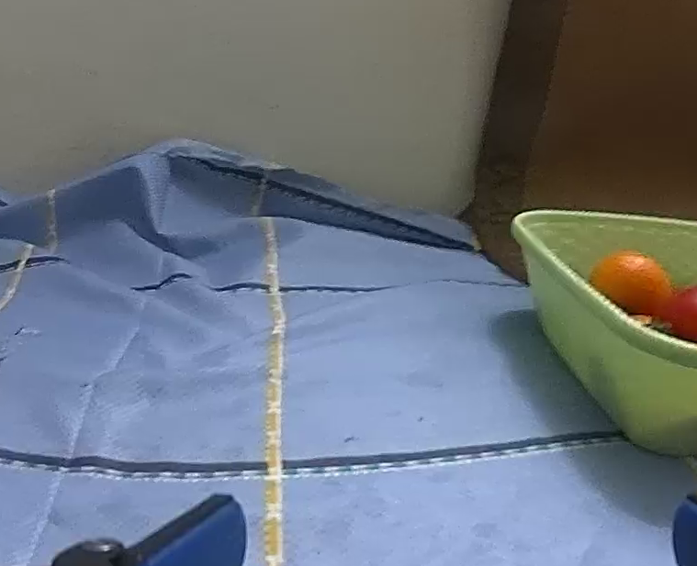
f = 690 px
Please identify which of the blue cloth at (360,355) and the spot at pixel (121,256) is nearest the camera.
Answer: The blue cloth at (360,355).
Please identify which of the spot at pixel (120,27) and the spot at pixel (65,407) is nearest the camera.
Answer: The spot at pixel (65,407).
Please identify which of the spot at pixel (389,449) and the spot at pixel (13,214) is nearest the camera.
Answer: The spot at pixel (389,449).
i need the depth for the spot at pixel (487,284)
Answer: Around 39.1 cm.
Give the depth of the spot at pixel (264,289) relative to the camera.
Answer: Around 36.2 cm.
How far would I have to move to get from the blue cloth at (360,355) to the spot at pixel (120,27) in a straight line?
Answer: Around 28.4 cm.
